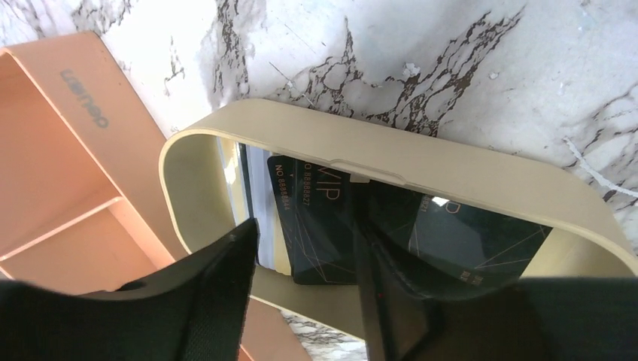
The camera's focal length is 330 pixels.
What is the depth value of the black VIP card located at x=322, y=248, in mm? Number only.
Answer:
158
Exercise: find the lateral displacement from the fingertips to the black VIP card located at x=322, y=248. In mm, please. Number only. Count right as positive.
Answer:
7
